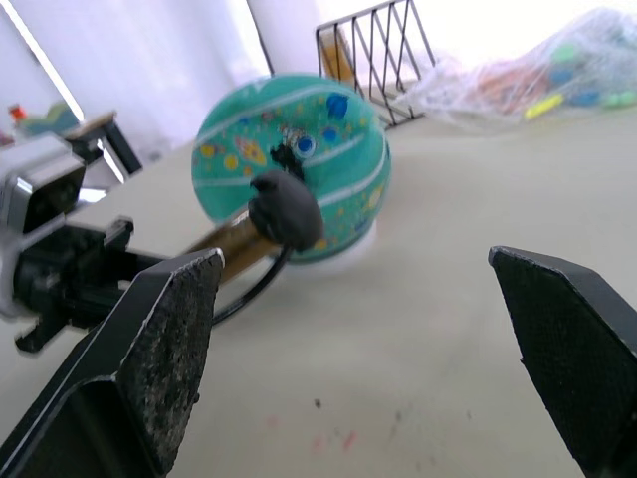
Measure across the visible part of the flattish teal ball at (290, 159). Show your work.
Physical size ≈ 17.8 cm
Edge pixels: (207, 116), (380, 205)
Size in the image = √((380 - 207)² + (205 - 116)²) = 195 px
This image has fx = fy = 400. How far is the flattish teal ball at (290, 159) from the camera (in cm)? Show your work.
Distance = focal length × physical size / size in the image = 400 × 17.8 / 195 = 36.5 cm
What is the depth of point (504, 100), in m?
0.49
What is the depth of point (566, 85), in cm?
45.0
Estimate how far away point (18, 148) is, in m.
0.21
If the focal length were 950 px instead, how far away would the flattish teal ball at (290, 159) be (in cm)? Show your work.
Distance = focal length × physical size / size in the image = 950 × 17.8 / 195 = 86.7 cm
